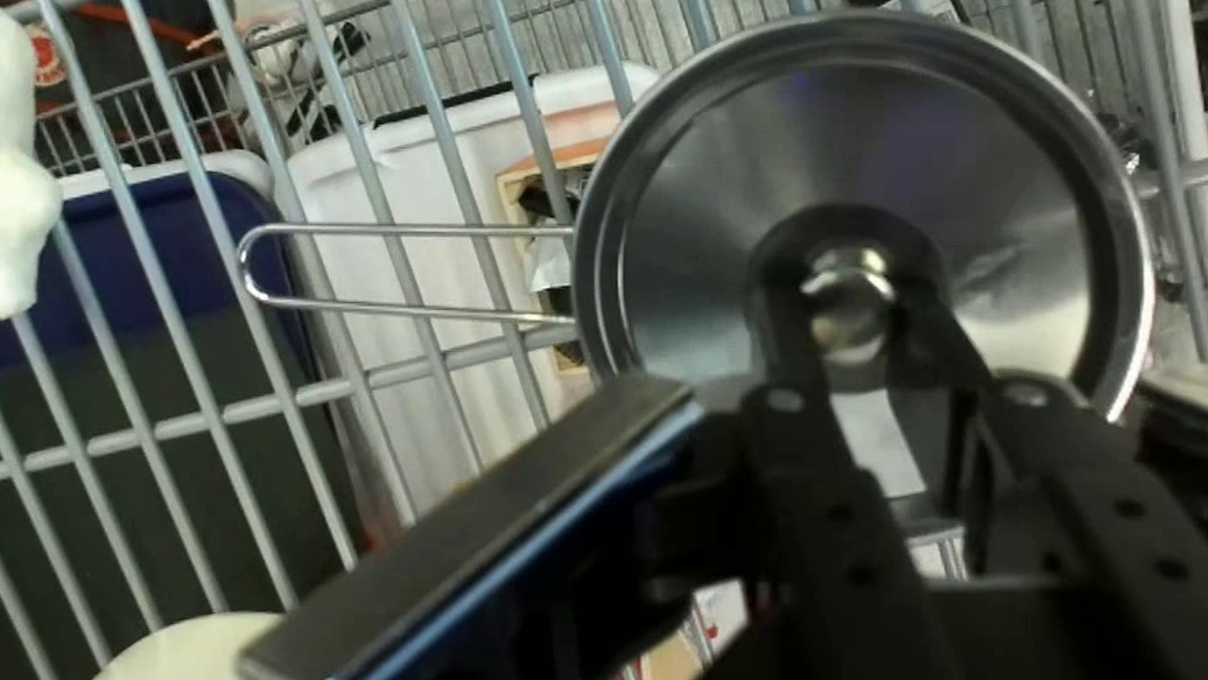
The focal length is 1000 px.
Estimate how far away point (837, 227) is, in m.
0.179
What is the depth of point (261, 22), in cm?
99.4
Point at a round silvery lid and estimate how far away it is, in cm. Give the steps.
Pixel: (853, 108)
Opposite edges: (591, 182), (1139, 225)
Span in pixels = √((1139 - 591)² + (225 - 182)²) = 550 px
Real span ≈ 9.7 cm
Distance from the camera = focal length · real span / span in pixels = 1000 · 9.7 / 550 = 17.6 cm
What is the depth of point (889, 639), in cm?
7.8
